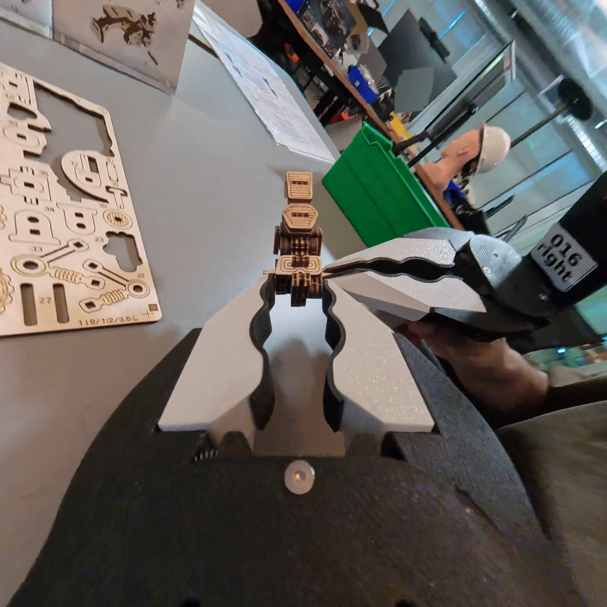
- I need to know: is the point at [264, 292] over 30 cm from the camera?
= No
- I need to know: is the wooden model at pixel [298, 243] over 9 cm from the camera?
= Yes
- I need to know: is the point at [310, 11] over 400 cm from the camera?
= No
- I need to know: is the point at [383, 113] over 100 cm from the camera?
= Yes
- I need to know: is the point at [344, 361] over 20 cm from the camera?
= No
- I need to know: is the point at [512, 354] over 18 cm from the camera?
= Yes
